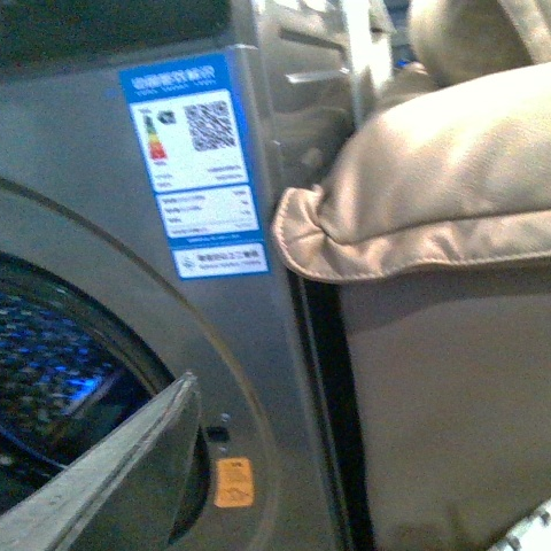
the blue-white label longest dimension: 130 millimetres.
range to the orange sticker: 403 millimetres.
